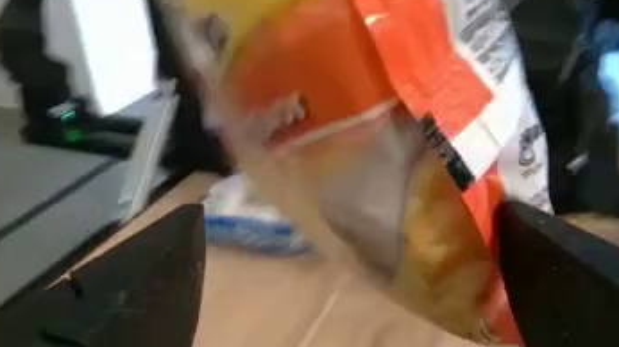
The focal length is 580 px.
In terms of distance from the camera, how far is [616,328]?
75 mm

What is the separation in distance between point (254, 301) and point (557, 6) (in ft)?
1.055

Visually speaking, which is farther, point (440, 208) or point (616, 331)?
point (440, 208)

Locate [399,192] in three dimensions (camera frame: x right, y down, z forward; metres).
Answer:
(0.016, 0.003, 0.104)

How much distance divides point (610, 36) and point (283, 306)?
1.755 ft

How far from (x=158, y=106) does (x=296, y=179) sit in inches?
20.55

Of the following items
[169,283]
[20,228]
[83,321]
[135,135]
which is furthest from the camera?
[20,228]

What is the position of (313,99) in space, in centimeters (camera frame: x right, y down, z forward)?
(0.1, -1.4, 10.4)

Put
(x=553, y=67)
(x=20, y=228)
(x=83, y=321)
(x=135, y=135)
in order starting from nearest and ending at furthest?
(x=83, y=321), (x=553, y=67), (x=135, y=135), (x=20, y=228)

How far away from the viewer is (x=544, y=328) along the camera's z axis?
9.1 cm

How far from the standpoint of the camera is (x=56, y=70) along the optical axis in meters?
0.720

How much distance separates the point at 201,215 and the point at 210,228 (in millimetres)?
414

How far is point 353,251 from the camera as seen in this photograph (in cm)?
11.3

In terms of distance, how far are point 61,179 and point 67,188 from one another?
0.097 metres

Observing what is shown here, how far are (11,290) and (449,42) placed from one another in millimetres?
1991

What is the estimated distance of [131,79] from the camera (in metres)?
2.908

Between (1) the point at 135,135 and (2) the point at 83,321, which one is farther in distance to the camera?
(1) the point at 135,135

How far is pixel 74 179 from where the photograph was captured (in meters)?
2.458

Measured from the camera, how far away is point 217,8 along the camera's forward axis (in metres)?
0.109

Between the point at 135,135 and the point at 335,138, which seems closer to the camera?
the point at 335,138

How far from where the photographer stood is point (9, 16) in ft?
2.286

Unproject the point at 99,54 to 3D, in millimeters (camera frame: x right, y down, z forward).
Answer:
(-1020, -578, 2757)

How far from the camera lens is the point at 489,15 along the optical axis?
111 mm
